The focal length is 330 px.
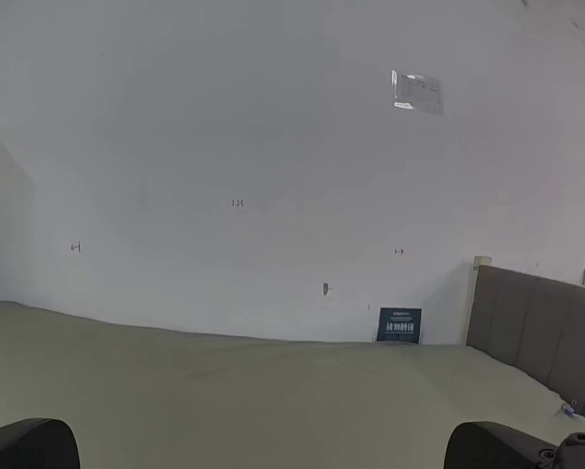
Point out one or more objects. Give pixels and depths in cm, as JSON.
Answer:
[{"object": "bed", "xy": [221, 388], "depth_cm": 69.2}]

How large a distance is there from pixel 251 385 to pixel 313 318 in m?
0.48

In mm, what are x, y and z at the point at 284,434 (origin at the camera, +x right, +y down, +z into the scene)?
(-10, 366, 529)

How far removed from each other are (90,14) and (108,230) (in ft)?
3.24

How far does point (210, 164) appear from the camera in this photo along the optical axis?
44.46 inches

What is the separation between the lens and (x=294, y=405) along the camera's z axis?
25.39 inches

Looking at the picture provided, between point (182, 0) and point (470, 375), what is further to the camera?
point (182, 0)

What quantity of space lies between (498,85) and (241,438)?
1.63m

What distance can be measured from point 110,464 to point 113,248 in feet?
2.93

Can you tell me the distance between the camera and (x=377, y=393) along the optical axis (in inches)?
28.21

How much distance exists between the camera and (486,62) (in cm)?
121.4

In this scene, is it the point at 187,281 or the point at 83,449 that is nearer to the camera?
the point at 83,449

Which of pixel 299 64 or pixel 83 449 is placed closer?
pixel 83 449

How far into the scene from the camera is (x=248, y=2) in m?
1.12

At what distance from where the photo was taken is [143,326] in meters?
1.08

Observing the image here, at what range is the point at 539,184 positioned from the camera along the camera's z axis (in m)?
1.25

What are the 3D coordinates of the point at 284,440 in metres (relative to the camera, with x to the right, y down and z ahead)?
(-0.009, 0.367, 0.512)

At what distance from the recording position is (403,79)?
118.3 centimetres
